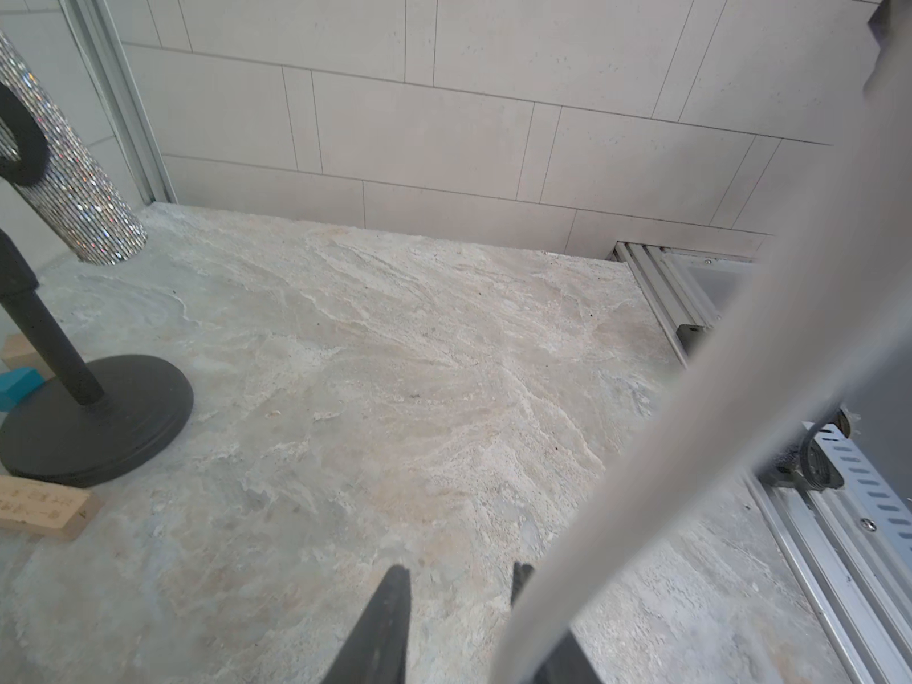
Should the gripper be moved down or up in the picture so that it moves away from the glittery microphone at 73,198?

down

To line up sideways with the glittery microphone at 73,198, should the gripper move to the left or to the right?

left

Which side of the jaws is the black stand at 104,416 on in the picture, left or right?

left

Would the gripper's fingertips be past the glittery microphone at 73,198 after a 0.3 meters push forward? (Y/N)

Y

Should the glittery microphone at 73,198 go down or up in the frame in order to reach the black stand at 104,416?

down

